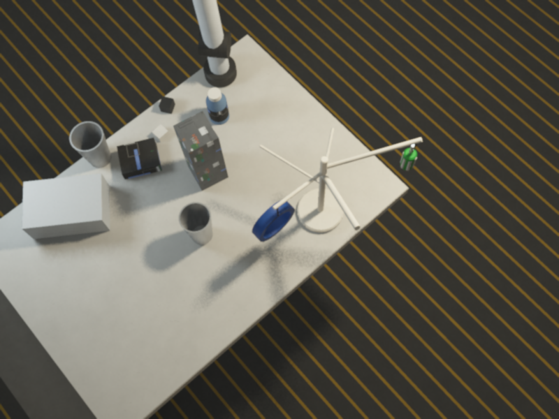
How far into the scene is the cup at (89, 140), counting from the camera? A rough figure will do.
about 1.6 metres
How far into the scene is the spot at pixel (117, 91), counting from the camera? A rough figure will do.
about 2.4 metres
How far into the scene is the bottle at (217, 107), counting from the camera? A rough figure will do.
about 1.6 metres
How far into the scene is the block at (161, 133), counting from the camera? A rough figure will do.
about 1.6 metres
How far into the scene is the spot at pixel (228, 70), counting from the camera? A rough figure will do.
about 1.6 metres
